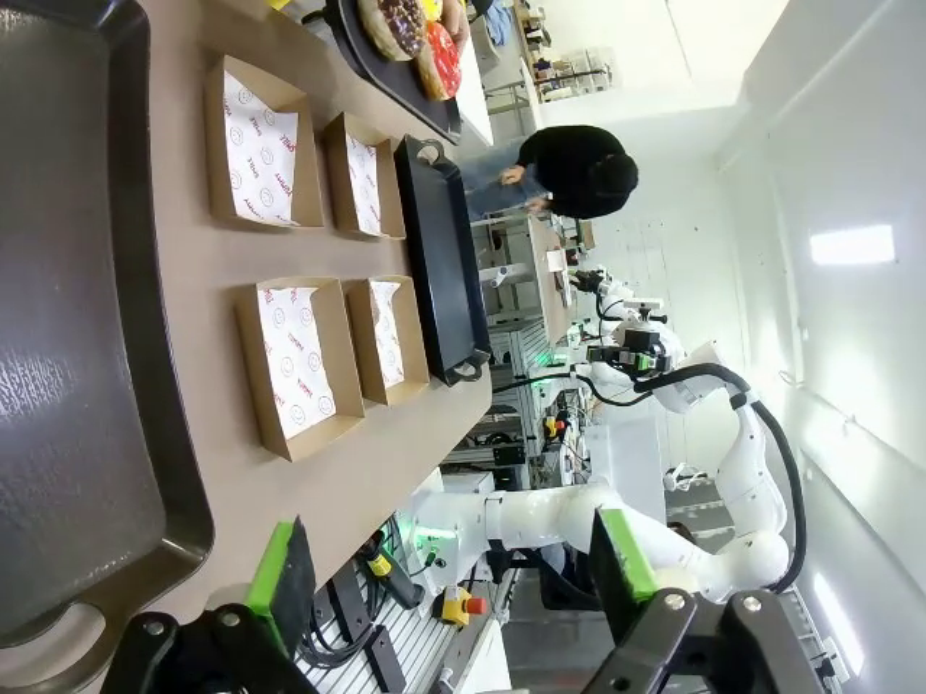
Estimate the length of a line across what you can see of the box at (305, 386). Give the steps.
Physical span: about 15.3 cm
Opposite edges: (284, 277), (318, 450)
Apparent span = sqrt((318 - 284)^2 + (450 - 277)^2) = 176 px
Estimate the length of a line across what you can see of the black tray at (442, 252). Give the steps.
Physical span: about 41.0 cm
Opposite edges: (423, 142), (463, 378)
Apparent span = sqrt((463 - 423)^2 + (378 - 142)^2) = 239 px
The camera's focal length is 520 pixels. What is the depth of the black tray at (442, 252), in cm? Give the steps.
Depth = focal length * physical span / apparent span = 520 * 41.0 / 239 = 89.2 cm
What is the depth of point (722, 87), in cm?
342.2
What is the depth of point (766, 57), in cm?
284.0
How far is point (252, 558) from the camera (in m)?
0.363
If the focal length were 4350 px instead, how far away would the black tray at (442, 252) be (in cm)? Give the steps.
Depth = focal length * physical span / apparent span = 4350 * 41.0 / 239 = 746.2 cm
